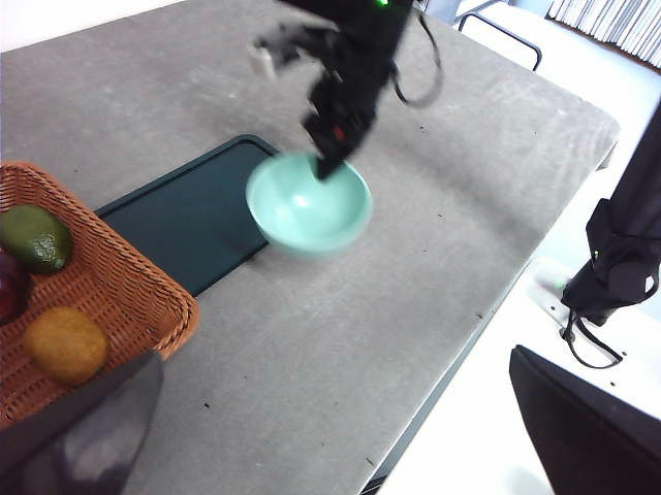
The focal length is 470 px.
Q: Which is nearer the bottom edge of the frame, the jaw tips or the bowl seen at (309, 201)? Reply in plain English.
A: The jaw tips are closer to the bottom edge than the bowl seen at (309, 201).
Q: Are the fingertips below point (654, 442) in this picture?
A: No.
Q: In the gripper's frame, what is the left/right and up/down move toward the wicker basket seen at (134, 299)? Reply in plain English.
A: You'd move 20.0 cm left and 13.7 cm down.
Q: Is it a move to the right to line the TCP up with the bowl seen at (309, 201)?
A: no
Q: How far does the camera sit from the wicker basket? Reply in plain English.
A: The wicker basket sits about 46.0 cm away.
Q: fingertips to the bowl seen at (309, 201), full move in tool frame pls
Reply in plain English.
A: Go 3.5 cm left, 6.8 cm down and 41.8 cm forward.
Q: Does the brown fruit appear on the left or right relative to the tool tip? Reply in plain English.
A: Left, I think.
